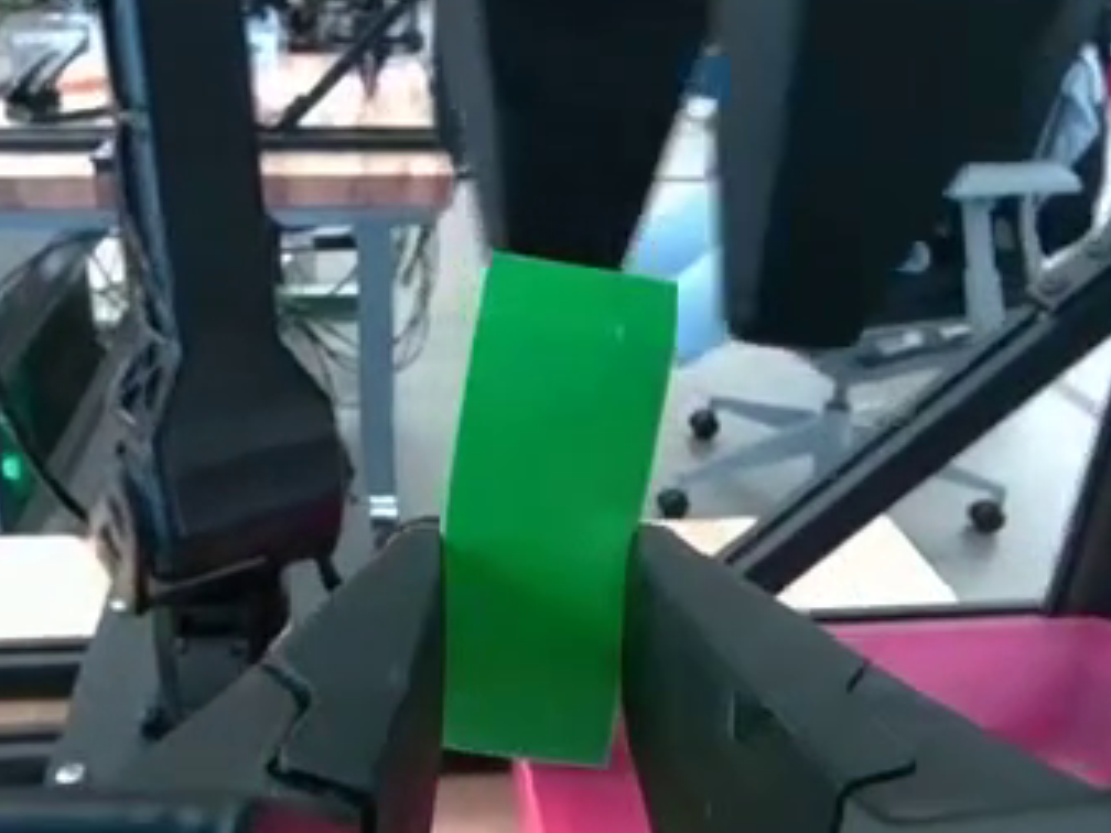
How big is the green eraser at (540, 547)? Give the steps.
True span ~ 4.5 cm
Endpoints: (508, 754), (584, 267)
Span in pixels = sqrt((584 - 508)**2 + (754 - 267)**2) = 493 px
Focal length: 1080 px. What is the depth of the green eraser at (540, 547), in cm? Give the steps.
Distance from the camera = focal length * true span / span in pixels = 1080 * 4.5 / 493 = 9.9 cm
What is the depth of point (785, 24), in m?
0.08
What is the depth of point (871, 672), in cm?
7.5
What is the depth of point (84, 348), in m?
2.27
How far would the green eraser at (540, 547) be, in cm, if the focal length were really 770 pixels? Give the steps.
Distance from the camera = focal length * true span / span in pixels = 770 * 4.5 / 493 = 7.0 cm
